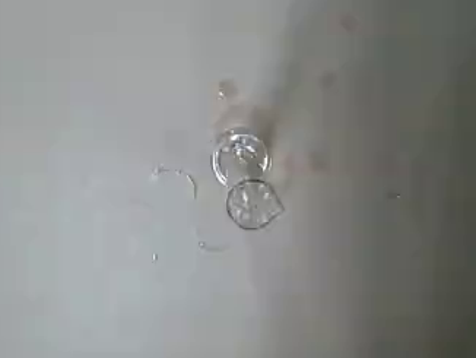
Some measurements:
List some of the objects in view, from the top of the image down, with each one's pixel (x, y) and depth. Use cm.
- clear plastic object: [238, 155]; 56.1 cm
- clear plastic object: [253, 205]; 57.3 cm

